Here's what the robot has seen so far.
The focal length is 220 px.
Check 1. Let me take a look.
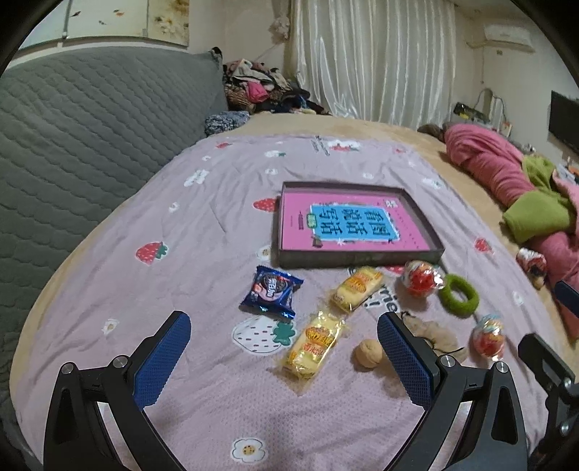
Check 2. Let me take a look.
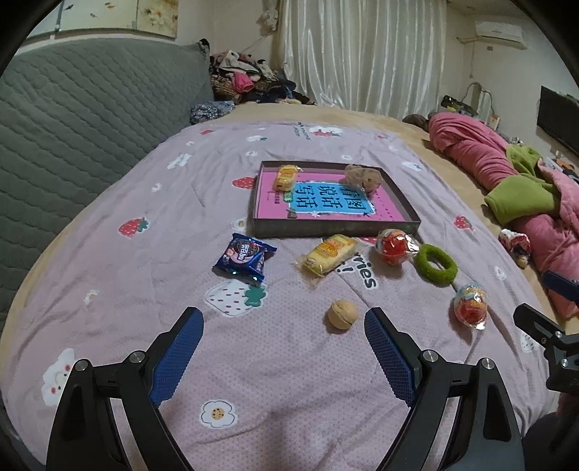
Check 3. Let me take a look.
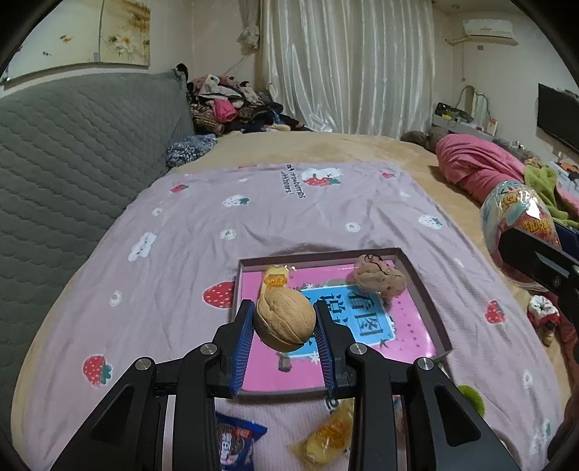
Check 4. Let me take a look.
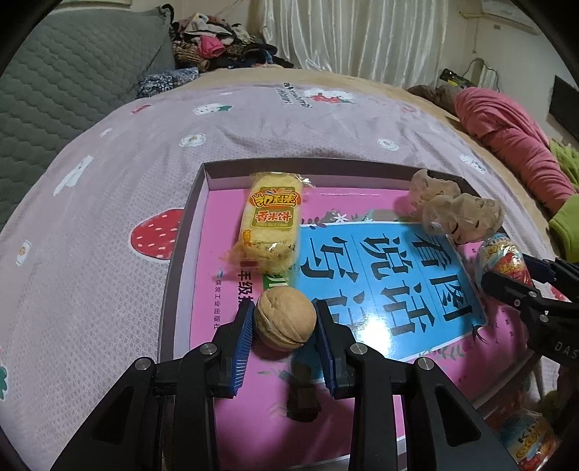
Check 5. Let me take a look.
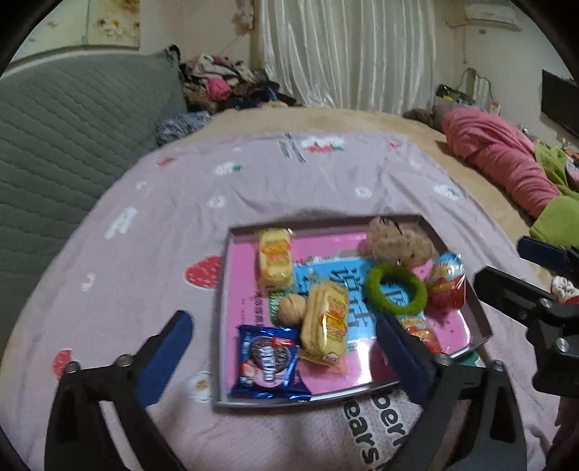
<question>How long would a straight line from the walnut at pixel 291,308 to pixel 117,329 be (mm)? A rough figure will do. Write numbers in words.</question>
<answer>two hundred twenty-three millimetres</answer>
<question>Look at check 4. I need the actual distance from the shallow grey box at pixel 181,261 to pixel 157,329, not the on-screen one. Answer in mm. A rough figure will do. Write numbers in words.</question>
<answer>forty-six millimetres</answer>
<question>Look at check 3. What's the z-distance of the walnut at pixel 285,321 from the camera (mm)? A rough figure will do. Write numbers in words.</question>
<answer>one hundred one millimetres</answer>
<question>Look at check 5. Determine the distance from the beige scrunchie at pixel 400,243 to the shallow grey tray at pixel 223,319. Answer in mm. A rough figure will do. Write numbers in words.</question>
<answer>two hundred twenty-three millimetres</answer>
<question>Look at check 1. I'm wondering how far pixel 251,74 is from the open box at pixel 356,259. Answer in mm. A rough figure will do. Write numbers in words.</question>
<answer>one thousand nine hundred fifty-one millimetres</answer>
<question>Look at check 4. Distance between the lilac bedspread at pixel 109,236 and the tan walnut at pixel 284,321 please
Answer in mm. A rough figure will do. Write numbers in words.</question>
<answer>one hundred seventy-two millimetres</answer>
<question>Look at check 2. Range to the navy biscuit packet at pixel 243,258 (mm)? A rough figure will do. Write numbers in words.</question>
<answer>two hundred eighty-nine millimetres</answer>
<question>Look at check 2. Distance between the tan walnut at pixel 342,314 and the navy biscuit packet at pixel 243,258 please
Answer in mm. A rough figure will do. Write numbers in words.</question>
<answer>one hundred forty-three millimetres</answer>
